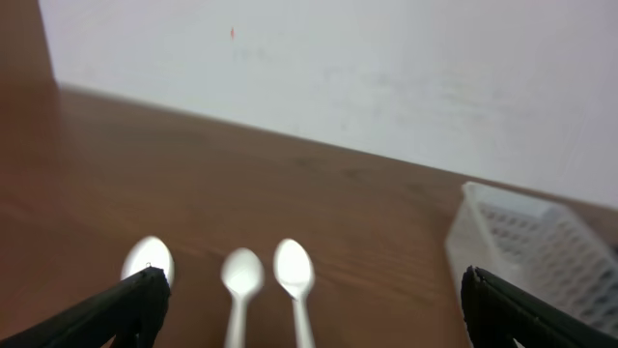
[request] Determine the left-right offset of the white spoon located at x=243, y=271 from the fingertips.
A: left by 65 mm B: right by 65 mm
[reply] A
[request] How far does the hand need to go straight ahead to be even with the white spoon located at x=243, y=271?
A: 96 mm B: 162 mm
[reply] B
[request] what's the forward distance to the white basket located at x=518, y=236 from the fingertips along the tool axis
A: 1036 mm B: 253 mm C: 2096 mm D: 512 mm
[reply] B
[request] I need to center on the white basket. Shift left or right?
A: right B: left
[reply] A
